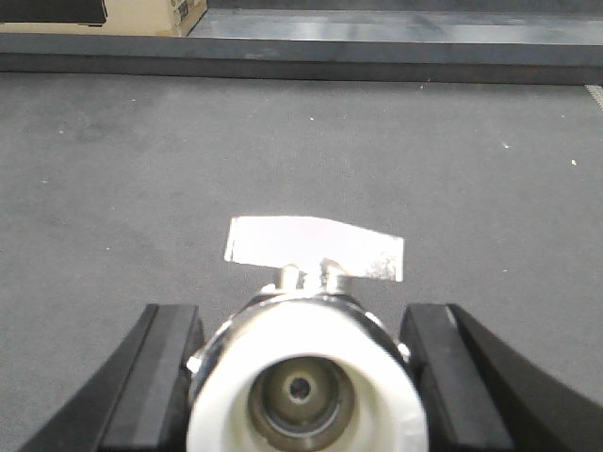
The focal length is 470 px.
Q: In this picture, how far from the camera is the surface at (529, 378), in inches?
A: 3.2 inches
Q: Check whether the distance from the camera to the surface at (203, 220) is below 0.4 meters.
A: no
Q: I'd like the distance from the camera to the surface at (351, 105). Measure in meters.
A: 0.851 meters
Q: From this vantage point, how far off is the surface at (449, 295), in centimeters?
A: 56.7 centimeters
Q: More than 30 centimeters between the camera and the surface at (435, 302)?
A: yes
